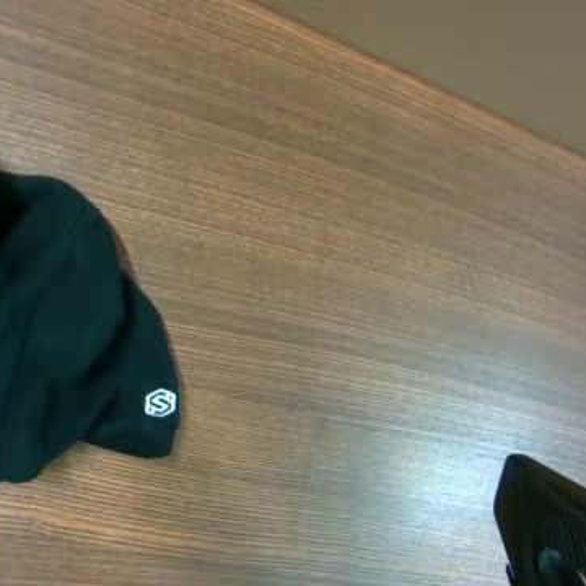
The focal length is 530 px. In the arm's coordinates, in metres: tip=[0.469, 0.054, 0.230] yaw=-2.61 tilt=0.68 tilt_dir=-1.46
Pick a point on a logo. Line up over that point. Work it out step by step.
Logo: at (160, 399)
Spot straight below the gripper: (123, 407)
Gap right in the picture ≈ 0.021 m
Gap up in the picture ≈ 0.005 m
Picture right, in the arm's axes = (cos(yaw), sin(yaw)) = (cos(-2.61), sin(-2.61)) = (-0.862, -0.507)
Picture up, in the arm's axes = (-sin(yaw), cos(yaw)) = (0.507, -0.862)
Move = gap right × picture right + gap up × picture up = 0.021 × (-0.862, -0.507) + 0.005 × (0.507, -0.862) = (-0.016, -0.015) m
New position = tip + move = (0.469, 0.054) + (-0.016, -0.015) = (0.453, 0.039) m
Distance to move = √((-0.016)² + (-0.015)²) = 0.022 m
Lined up already (within 0.02 m)? 0.022 ≥ 0.02, so no
